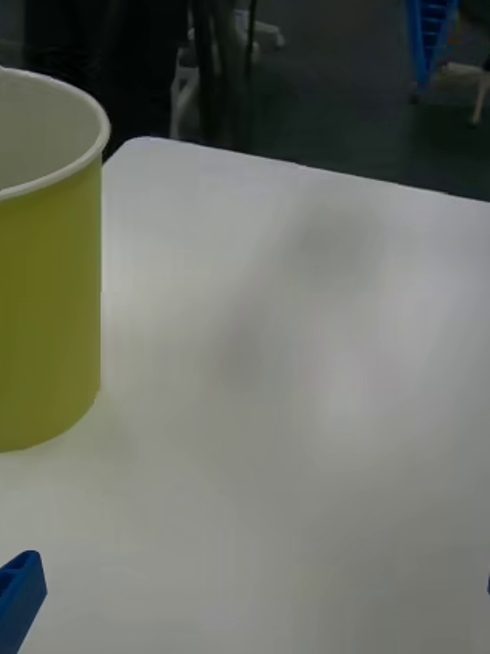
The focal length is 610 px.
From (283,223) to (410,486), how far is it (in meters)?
0.416

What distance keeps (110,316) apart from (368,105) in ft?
9.738

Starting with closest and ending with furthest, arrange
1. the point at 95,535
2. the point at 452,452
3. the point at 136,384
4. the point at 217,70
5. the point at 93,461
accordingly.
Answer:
the point at 95,535 → the point at 93,461 → the point at 452,452 → the point at 136,384 → the point at 217,70

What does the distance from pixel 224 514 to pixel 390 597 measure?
0.446ft

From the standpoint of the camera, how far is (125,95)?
1438 mm

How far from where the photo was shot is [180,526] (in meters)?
0.443

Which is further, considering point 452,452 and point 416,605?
point 452,452

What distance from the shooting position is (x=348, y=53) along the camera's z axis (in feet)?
12.734

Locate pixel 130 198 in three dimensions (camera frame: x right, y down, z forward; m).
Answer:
(-0.146, -0.163, 0.811)

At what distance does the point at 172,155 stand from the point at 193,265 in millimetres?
279

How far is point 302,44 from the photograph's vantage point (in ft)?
12.943

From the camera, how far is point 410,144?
292.6 centimetres

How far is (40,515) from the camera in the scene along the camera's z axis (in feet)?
1.448

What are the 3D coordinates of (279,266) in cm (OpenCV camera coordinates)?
(4.0, -6.9, 71.8)

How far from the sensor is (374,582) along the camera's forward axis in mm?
417

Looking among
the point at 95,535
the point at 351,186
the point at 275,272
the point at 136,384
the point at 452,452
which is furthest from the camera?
the point at 351,186

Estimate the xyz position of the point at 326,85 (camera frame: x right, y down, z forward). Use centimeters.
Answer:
(44.9, -129.9, 342.8)

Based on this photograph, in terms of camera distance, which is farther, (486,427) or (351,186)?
(351,186)

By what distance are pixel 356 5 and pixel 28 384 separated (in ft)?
16.519

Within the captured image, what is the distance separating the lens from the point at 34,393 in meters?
0.454

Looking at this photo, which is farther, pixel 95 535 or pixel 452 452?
pixel 452 452

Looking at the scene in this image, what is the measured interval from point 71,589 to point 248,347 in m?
0.287

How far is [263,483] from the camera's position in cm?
47.9
